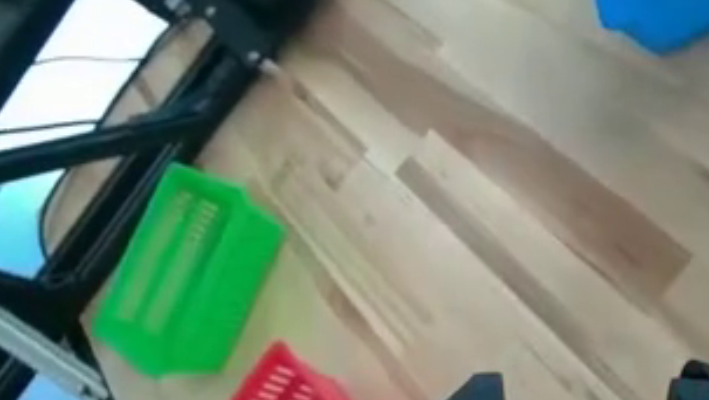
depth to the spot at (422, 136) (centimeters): 57.8
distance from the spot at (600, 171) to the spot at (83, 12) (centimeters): 80.4
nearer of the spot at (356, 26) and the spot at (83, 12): spot at (356, 26)
